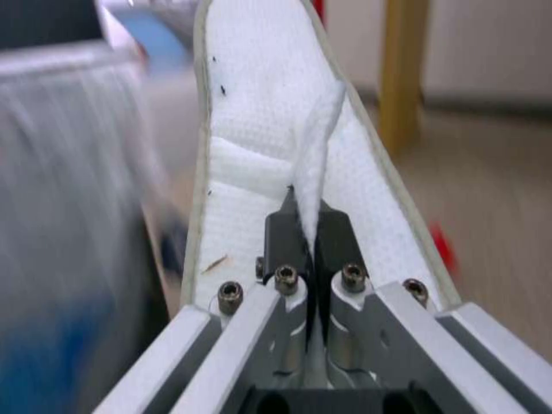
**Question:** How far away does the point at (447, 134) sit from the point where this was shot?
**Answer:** 1165 mm

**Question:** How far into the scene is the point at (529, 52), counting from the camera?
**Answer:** 1025 mm

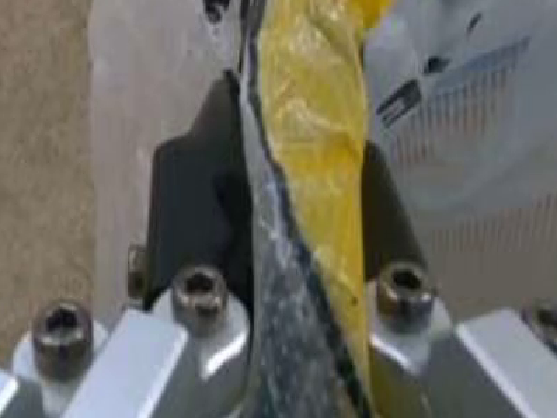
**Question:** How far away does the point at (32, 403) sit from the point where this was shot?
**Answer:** 85 mm

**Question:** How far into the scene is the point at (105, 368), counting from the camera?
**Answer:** 83 mm

